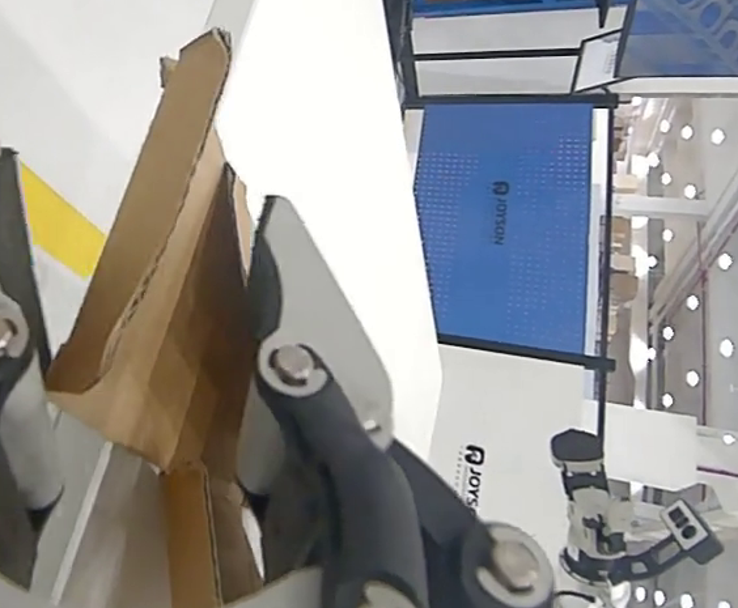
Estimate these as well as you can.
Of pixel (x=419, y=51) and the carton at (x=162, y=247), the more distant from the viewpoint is pixel (x=419, y=51).
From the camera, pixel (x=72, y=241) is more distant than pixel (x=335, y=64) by 76 centimetres.
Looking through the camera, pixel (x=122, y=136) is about 112 centimetres away.
